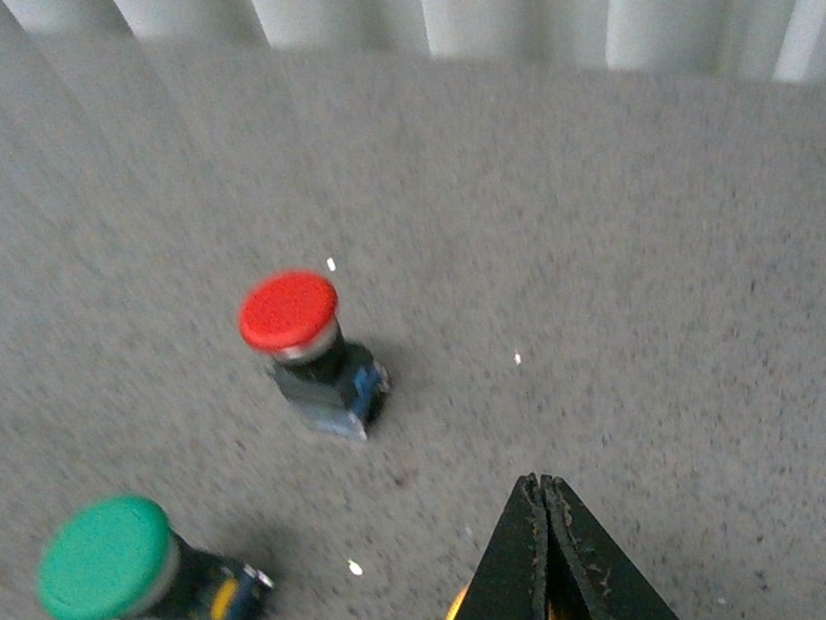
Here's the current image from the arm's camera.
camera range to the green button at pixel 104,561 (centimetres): 17.4
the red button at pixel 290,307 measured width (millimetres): 36
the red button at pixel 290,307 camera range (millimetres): 224
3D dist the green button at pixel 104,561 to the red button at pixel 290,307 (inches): 4.1
